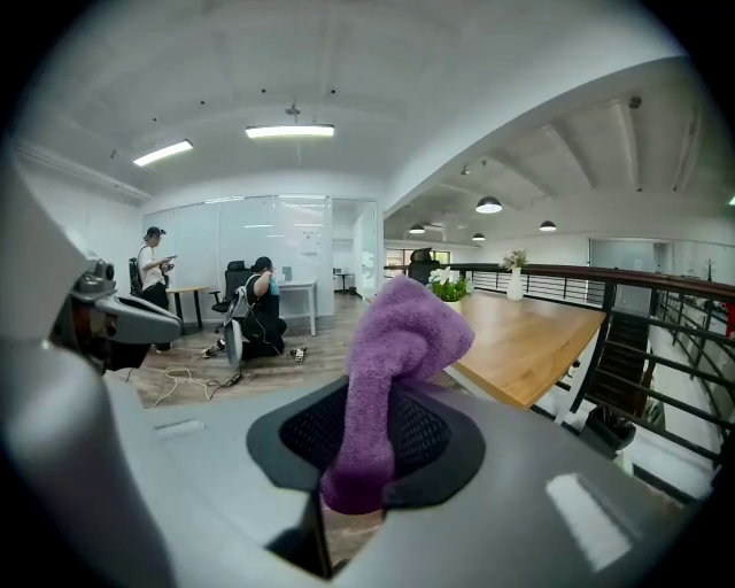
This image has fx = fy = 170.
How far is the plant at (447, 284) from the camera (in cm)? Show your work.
Real size ~ 14.2 cm
Edges: (433, 270), (461, 298)
Size in pixels = sqrt((461 - 433)**2 + (298 - 270)**2) = 40 px
Depth = focal length * real size / size in pixels = 170 * 14.2 / 40 = 60.4 cm
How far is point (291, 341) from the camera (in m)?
2.143
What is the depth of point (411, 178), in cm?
239.7
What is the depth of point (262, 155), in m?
2.675
